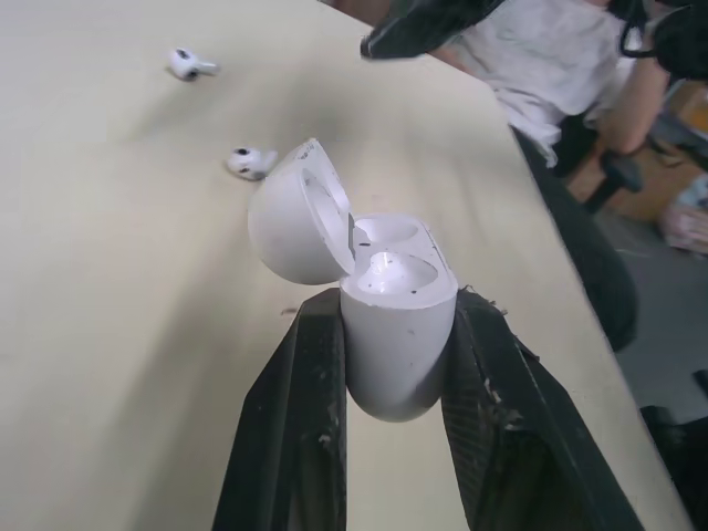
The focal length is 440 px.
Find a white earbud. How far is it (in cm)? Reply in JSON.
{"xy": [247, 163], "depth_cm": 22.6}
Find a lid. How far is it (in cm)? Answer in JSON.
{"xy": [301, 224], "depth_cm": 7.3}
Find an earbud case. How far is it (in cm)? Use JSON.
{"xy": [384, 259], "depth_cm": 8.2}
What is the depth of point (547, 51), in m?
0.961
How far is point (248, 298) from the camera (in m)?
0.175
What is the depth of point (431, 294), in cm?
7.3
